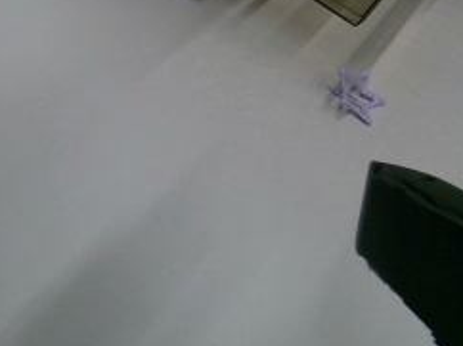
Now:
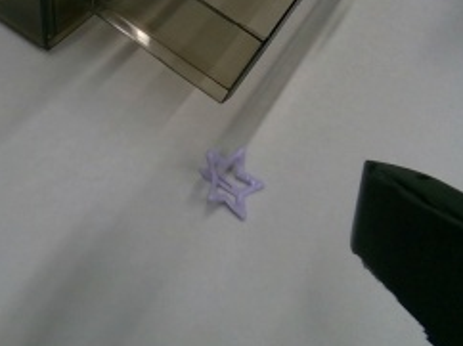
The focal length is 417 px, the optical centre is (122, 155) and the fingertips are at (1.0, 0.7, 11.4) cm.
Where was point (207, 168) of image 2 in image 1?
[337, 82]
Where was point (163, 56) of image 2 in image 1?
out of view
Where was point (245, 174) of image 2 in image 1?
[369, 92]
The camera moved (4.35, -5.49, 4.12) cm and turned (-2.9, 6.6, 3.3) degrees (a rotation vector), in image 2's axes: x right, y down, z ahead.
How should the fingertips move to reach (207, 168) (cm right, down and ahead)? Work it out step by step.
Match in image 1: (337, 82)
Lens distortion: small
With the camera's turn undone = (337, 82) rotated by (2.9, -6.6, -3.3) degrees = (276, 54)
Disparity in y = 54 - 168 = -114 px
Pixels from centre = 54 - 155 = -101 px
Depth = (focal length * move down - pixels from centre * move ahead) / disparity = (417 * (-5.49) - (-101) * 4.12) / (-114) = (-2289.33 - (-416.12)) / (-114) = -1873.21 / (-114) = 16.4 cm
Right of the camera = (x - centre x) * depth / focal length = (207 - 122) * 16.4 / 417 = 3.3 cm
Down from the camera = (y - centre y) * depth / focal length = (168 - 155) * 16.4 / 417 = 0.5 cm
From the fingertips = (right, down, depth) - fingertips = (3.3, 0.5, 16.4) - (1.0, 0.7, 11.4) = (2.3, -0.2, 5.0) cm
Between the fingers? no
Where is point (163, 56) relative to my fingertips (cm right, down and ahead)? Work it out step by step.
Match in image 1: out of view, so can't triangulate
Estimated depth ≈ 15.7 cm
Right of the camera = (x - centre x) * depth / focal length = (163 - 122) * 15.7 / 417 = 1.5 cm
Down from the camera = (y - centre y) * depth / focal length = (56 - 155) * 15.7 / 417 = -3.7 cm
From the fingertips = (right, down, depth) - fingertips = (1.5, -3.7, 15.7) - (1.0, 0.7, 11.4) = (0.5, -4.4, 4.3) cm
Between the fingers? no
